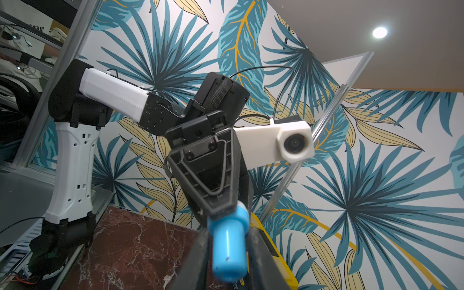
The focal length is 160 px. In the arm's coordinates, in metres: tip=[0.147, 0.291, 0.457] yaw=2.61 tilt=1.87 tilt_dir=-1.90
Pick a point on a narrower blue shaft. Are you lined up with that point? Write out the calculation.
Narrower blue shaft: pixel (227, 246)
Spot straight below the gripper: (229, 235)
Gap right in the picture ≈ -0.003 m
Gap up in the picture ≈ -0.015 m
Picture right, in the arm's axes = (cos(yaw), sin(yaw)) = (cos(2.61), sin(2.61)) = (-0.862, 0.507)
Picture up, in the arm's axes = (-sin(yaw), cos(yaw)) = (-0.507, -0.862)
Move = gap right × picture right + gap up × picture up = -0.003 × (-0.862, 0.507) + (-0.015) × (-0.507, -0.862) = (0.010, 0.011) m
Goal = tip + move = (0.147, 0.291) + (0.010, 0.011) = (0.157, 0.302) m
Length of the move = √(0.010² + 0.011²) = 0.015 m
Lined up (within 0.02 m)? 0.015 < 0.02, so yes
